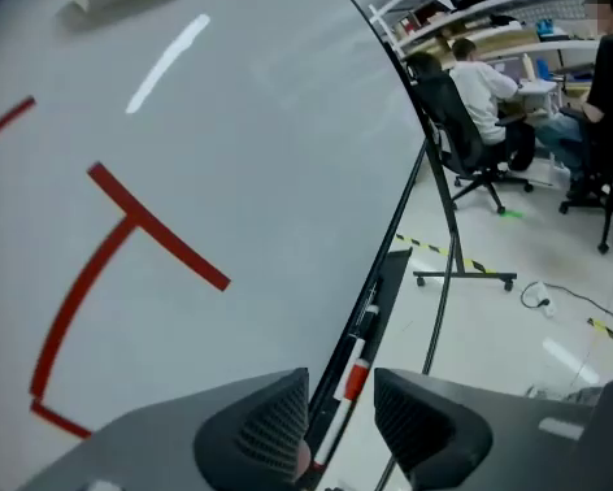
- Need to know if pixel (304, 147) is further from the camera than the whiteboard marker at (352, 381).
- Yes
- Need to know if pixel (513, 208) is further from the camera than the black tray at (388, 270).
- Yes
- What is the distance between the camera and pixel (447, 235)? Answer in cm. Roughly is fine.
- 117 centimeters, roughly.
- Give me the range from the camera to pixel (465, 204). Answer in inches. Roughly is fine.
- 49 inches or so.
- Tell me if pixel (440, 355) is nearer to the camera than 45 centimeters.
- No
